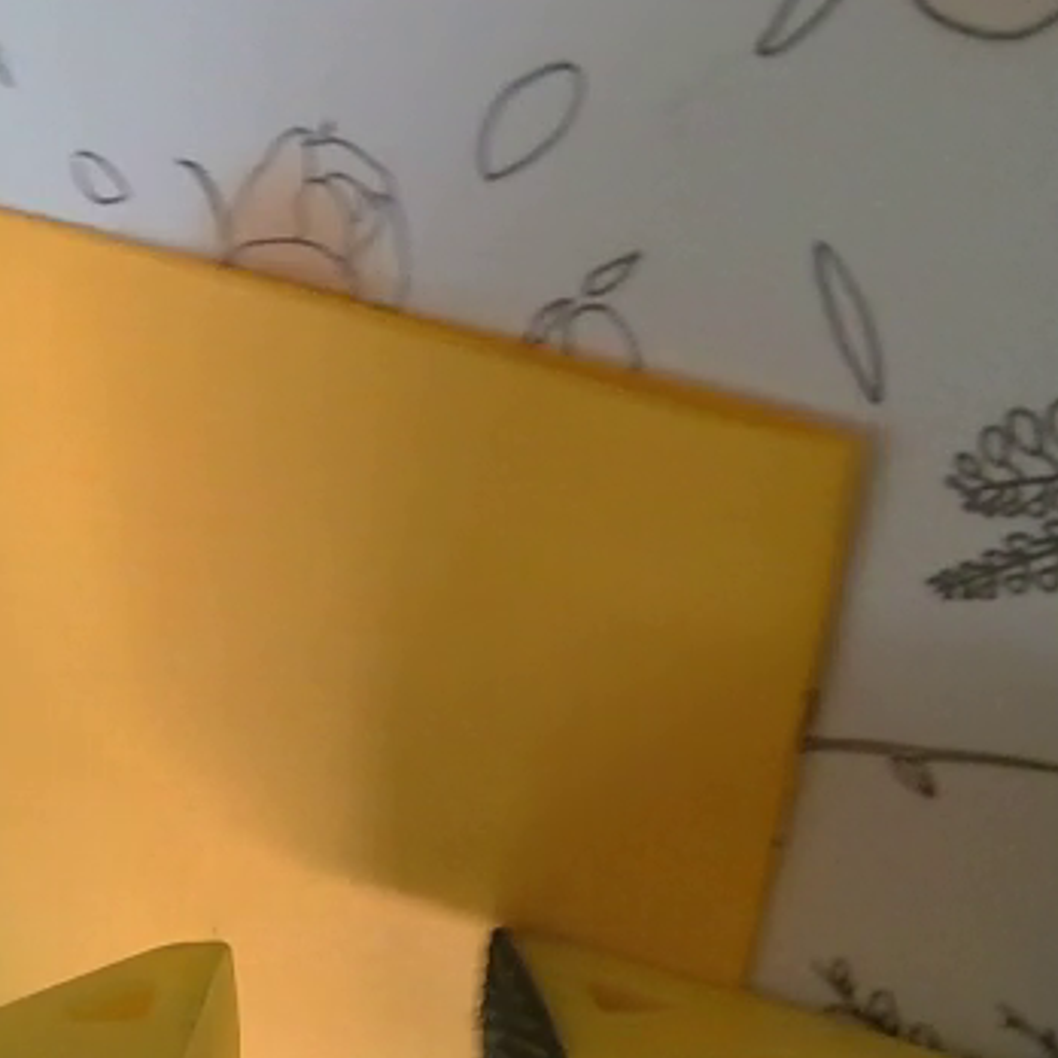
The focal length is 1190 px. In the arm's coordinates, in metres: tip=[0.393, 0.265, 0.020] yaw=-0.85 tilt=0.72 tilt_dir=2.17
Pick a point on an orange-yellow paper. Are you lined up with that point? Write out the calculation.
Orange-yellow paper: at (354, 636)
Spot straight below the gripper: (415, 954)
Gap right in the picture ≈ -0.005 m
Gap up in the picture ≈ 0.027 m
Picture right, in the arm's axes = (cos(yaw), sin(yaw)) = (cos(-0.85), sin(-0.85)) = (0.660, -0.751)
Picture up, in the arm's axes = (-sin(yaw), cos(yaw)) = (0.751, 0.660)
Move = gap right × picture right + gap up × picture up = -0.005 × (0.660, -0.751) + 0.027 × (0.751, 0.660) = (0.017, 0.022) m
Target = tip + move = (0.393, 0.265) + (0.017, 0.022) = (0.410, 0.287) m
Length of the move = √(0.017² + 0.022²) = 0.028 m
Lined up (within 0.02 m)? 0.028 ≥ 0.02, so no
